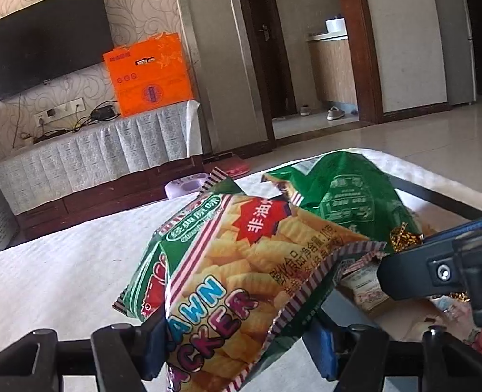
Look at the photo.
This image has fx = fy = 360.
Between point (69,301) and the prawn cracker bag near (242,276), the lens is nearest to the prawn cracker bag near (242,276).
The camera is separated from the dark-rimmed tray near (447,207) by 0.31 m.
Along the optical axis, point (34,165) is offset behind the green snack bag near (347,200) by 1.46 m.
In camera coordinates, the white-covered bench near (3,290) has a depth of 0.40 m.
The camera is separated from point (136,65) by 1.71 m.
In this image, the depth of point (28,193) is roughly 1.74 m.
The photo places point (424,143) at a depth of 2.13 m.
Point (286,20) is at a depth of 3.50 m.
